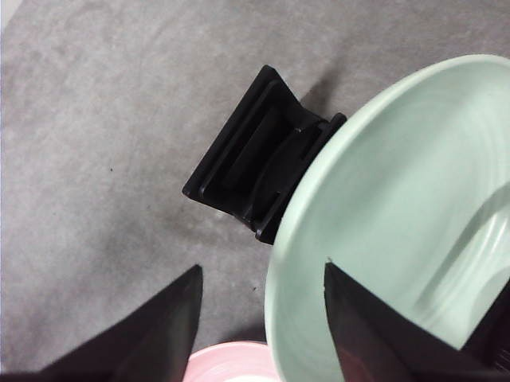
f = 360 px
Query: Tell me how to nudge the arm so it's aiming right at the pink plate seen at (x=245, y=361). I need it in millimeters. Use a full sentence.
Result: Aiming the tool tip at the pink plate seen at (x=245, y=361) without moving forward requires 14mm left and 167mm down.
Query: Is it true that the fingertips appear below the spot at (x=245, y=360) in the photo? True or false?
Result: False.
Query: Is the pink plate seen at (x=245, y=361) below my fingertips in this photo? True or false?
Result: True.
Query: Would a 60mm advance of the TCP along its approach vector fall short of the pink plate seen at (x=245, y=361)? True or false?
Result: true
